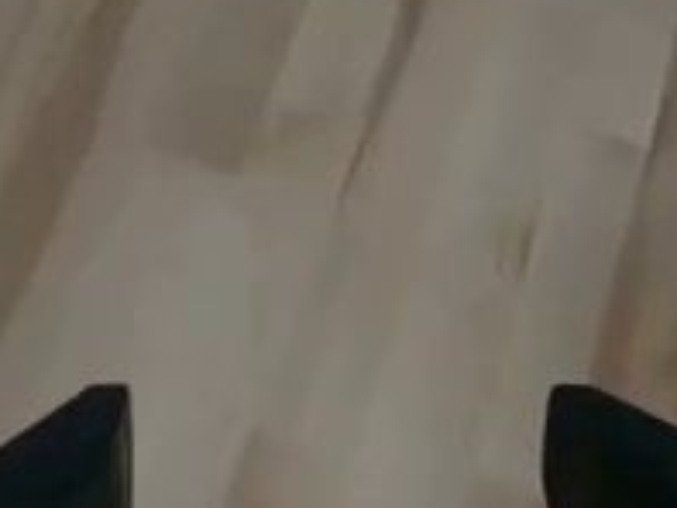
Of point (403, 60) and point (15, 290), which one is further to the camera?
point (403, 60)

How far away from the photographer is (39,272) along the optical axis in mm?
462

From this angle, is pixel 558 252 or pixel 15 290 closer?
pixel 15 290

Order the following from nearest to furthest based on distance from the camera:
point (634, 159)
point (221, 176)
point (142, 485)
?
point (142, 485)
point (221, 176)
point (634, 159)

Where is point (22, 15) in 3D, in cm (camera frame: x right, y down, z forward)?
(-14.7, -11.1, 50.5)

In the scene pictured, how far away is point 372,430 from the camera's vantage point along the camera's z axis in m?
0.48

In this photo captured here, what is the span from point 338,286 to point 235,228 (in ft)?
0.17

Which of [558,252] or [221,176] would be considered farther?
[558,252]

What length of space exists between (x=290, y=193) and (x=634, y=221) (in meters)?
0.17

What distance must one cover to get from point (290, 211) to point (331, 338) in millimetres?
62

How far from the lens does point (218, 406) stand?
18.22 inches

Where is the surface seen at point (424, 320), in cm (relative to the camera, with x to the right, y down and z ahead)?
(3.7, 3.0, 50.4)

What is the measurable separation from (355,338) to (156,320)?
8.8 cm

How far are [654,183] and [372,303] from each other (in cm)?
16.8

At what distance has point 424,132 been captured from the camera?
542mm

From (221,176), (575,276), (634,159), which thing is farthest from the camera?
(634,159)

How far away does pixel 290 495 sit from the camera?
0.46 meters

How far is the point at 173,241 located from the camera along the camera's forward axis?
484 millimetres

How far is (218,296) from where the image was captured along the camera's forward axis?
0.48 metres

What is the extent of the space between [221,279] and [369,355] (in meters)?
0.07

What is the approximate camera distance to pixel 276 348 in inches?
18.88

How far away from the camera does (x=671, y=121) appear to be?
0.59 metres

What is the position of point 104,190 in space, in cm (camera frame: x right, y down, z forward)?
(-10.4, -2.8, 48.4)
